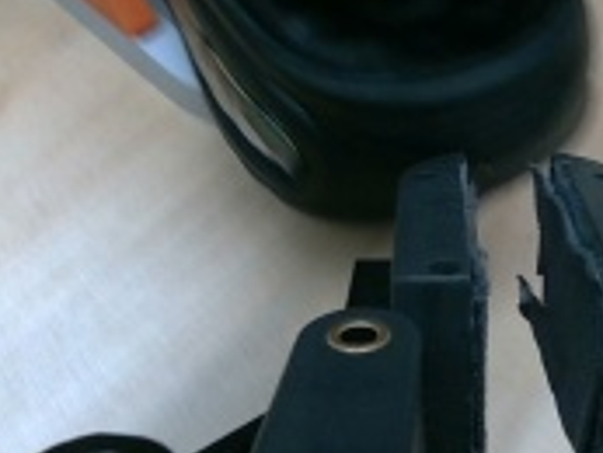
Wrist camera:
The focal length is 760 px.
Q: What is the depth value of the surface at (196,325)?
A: 15.5 cm
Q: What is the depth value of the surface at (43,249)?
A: 16.4 cm
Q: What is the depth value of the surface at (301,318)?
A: 15.4 cm
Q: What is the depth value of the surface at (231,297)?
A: 15.7 cm
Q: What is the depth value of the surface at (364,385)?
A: 6.8 cm
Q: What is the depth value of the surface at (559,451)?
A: 13.9 cm
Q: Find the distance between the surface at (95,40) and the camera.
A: 18.6 cm
